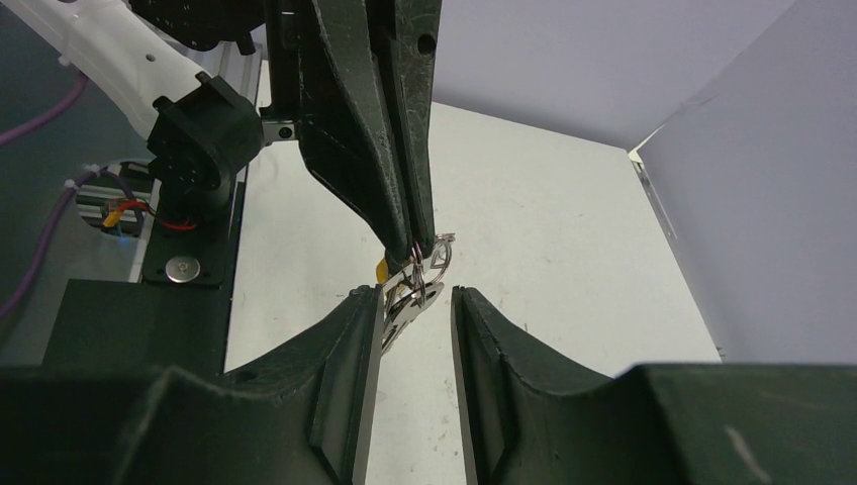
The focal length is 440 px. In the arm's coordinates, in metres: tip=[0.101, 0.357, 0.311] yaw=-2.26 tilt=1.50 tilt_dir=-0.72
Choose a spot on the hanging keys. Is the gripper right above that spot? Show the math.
Hanging keys: pixel (407, 301)
Where the gripper would land: (396, 320)
Error right in the image ≈ 0.003 m
Error up in the image ≈ 0.006 m
Image right, in the arm's axes = (cos(yaw), sin(yaw)) = (cos(-2.26), sin(-2.26)) = (-0.636, -0.772)
Image up, in the arm's axes = (-sin(yaw), cos(yaw)) = (0.772, -0.636)
Move = error right · image right + error up · image up = 0.003 · (-0.636, -0.772) + 0.006 · (0.772, -0.636) = (0.003, -0.006) m
New position = tip + move = (0.101, 0.357) + (0.003, -0.006) = (0.104, 0.351) m
Distance to move = √(0.003² + (-0.006)²) = 0.007 m
Lined up (within 0.02 m)? 0.007 < 0.02, so yes
